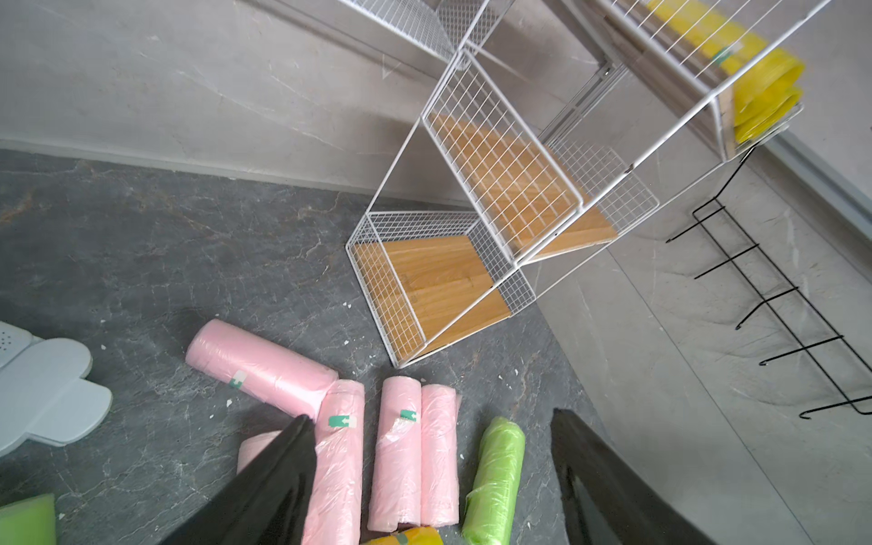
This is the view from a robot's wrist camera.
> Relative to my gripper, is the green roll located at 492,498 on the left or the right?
right
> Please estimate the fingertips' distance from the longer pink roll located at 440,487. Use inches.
11.5 in
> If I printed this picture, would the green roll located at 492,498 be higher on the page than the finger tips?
no
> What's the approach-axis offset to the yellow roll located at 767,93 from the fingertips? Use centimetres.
22.8 cm
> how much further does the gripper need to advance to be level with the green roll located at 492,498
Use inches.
5.3 in
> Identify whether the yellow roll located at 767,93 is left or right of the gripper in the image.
right
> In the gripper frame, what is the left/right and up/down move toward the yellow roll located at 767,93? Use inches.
11.2 in to the right; 3.5 in up
